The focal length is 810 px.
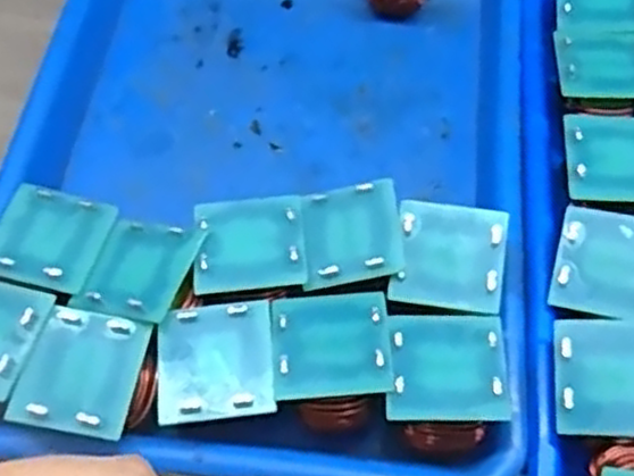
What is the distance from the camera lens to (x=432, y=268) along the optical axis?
0.344 meters

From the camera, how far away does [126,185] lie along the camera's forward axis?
0.421 metres

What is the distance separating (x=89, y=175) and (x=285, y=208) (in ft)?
0.411

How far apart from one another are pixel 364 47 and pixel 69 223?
0.202 m

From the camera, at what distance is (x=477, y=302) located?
337 mm

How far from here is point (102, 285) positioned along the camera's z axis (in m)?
0.344

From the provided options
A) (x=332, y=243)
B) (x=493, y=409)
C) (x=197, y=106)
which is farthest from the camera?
(x=197, y=106)

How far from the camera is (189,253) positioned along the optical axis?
34.4cm

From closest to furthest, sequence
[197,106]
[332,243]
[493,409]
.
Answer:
1. [493,409]
2. [332,243]
3. [197,106]

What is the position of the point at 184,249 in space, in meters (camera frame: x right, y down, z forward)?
(-0.056, 0.005, 0.345)

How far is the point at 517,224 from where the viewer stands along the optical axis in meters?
0.370

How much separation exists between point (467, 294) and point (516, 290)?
0.095 ft

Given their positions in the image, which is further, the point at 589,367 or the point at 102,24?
the point at 102,24

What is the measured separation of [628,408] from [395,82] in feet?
0.731

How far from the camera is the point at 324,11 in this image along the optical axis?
48.1 cm

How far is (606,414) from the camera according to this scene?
30.8 cm

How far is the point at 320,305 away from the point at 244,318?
32 mm

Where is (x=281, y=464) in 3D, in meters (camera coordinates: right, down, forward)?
(-0.014, 0.088, 0.321)

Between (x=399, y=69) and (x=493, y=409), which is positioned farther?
(x=399, y=69)

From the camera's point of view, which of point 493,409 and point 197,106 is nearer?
point 493,409

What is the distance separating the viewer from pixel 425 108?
43.8 centimetres

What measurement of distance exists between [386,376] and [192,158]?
17.5 cm

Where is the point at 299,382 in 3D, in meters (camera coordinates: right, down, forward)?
(-0.007, 0.056, 0.316)
